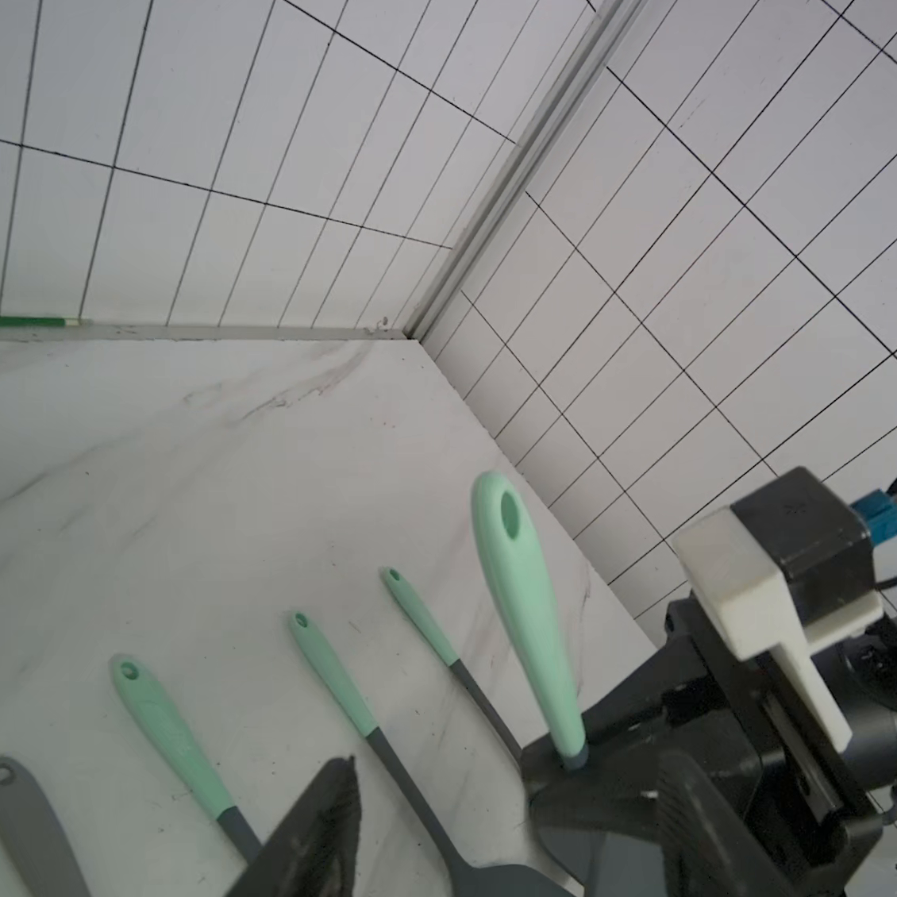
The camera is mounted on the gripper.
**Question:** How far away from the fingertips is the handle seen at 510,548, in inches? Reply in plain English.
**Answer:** The gap between the jaw tips and the handle seen at 510,548 is about 1.9in.

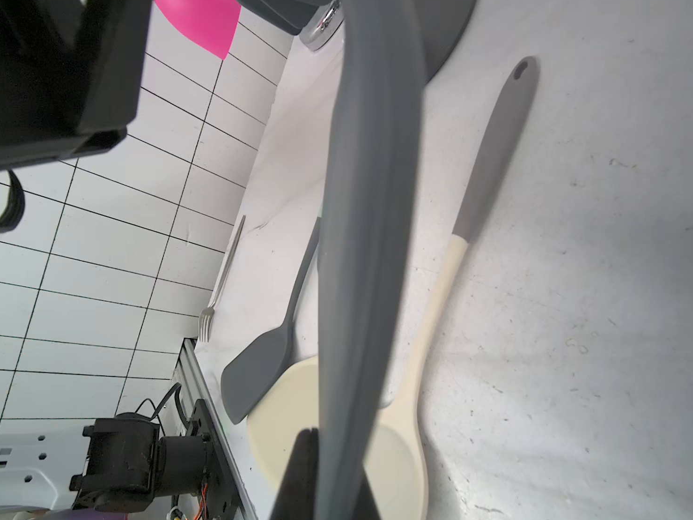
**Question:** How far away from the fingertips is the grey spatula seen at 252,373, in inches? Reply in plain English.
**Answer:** The gap between the jaw tips and the grey spatula seen at 252,373 is about 10.4in.

